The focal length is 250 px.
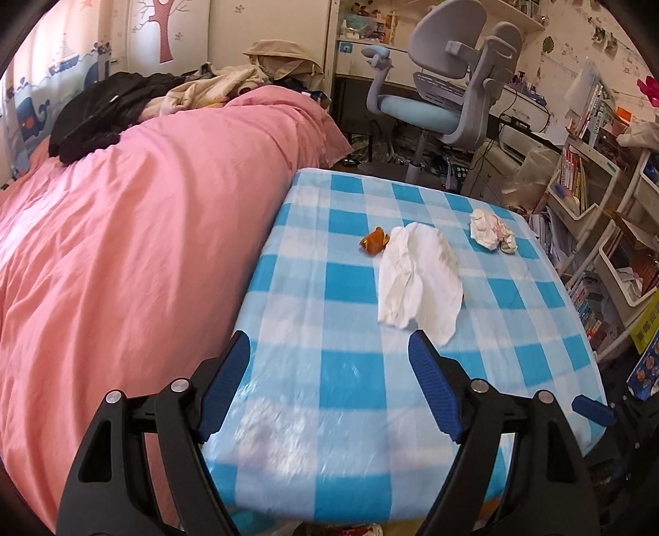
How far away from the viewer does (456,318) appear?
0.798 feet

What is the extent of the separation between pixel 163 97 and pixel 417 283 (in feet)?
3.010

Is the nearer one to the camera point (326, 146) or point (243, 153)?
point (243, 153)

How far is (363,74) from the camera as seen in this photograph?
94.2cm

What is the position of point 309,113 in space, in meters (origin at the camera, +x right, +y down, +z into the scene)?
(-0.052, -0.444, 0.631)

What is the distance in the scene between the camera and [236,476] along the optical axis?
12.7cm

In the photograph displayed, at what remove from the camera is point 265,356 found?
0.663ft

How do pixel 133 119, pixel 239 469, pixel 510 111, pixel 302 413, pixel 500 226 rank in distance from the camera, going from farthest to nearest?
pixel 510 111
pixel 133 119
pixel 500 226
pixel 302 413
pixel 239 469

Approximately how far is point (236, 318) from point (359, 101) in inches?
67.60

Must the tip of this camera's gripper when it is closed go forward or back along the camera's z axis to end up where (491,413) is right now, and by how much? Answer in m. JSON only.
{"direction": "back", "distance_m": 0.075}

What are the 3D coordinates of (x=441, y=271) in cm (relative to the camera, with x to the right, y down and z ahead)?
(13.3, 0.4, 27.6)

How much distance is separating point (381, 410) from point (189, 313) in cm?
17.9

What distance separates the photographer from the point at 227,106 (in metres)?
0.584

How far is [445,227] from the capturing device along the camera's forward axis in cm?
36.9

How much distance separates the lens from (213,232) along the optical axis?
251 millimetres

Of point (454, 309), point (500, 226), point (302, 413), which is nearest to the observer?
point (302, 413)

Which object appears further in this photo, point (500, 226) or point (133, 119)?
point (133, 119)

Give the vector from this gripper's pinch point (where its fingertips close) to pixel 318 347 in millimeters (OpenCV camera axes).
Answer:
(-8, 35, 84)

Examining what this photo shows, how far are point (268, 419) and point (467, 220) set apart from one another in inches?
16.69

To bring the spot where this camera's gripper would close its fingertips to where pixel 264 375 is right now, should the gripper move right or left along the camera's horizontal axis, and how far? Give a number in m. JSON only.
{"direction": "left", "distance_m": 0.051}

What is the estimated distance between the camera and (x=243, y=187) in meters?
0.318

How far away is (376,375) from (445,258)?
0.177m

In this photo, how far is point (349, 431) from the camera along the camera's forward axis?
0.164m

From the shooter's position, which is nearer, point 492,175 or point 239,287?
point 239,287

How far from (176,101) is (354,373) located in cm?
83.9

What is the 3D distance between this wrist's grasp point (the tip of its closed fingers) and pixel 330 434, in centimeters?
9.5

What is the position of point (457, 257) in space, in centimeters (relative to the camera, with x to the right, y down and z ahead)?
(18.1, -1.4, 32.3)
